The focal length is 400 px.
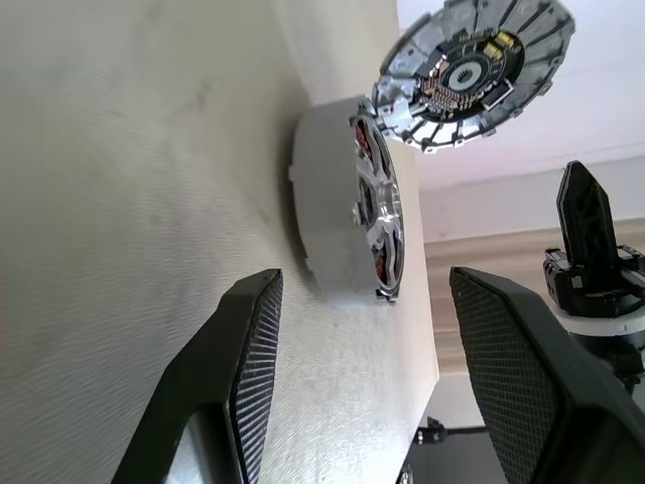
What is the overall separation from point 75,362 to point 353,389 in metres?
0.185

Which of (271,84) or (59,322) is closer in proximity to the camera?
(59,322)

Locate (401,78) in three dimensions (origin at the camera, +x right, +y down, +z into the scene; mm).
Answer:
(36, -80, 180)

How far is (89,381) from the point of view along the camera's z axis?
75 mm

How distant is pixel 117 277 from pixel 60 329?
0.015 m

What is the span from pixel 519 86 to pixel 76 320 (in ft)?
0.696

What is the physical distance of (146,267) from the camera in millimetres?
89

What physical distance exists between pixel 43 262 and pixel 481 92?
202mm

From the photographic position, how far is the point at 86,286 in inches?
2.96

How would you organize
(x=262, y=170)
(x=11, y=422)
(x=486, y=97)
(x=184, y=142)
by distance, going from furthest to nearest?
1. (x=486, y=97)
2. (x=262, y=170)
3. (x=184, y=142)
4. (x=11, y=422)

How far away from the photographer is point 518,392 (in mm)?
69

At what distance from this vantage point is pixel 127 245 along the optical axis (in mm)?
84

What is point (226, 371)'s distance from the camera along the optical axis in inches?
2.51

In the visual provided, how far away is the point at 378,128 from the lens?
0.200m

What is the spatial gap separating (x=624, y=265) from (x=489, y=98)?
6.44 inches

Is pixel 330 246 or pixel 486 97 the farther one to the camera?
pixel 486 97

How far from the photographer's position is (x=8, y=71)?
6.5 centimetres

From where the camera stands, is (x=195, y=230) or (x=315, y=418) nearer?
(x=195, y=230)

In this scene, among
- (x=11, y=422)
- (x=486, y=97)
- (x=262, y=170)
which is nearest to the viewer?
(x=11, y=422)

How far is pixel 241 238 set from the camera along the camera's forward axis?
131 millimetres

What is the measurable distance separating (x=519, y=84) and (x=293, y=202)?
0.128 metres

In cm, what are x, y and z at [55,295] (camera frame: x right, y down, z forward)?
(-4.8, 0.8, 7.0)

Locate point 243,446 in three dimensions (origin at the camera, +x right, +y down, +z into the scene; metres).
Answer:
(-0.013, 0.032, 0.066)
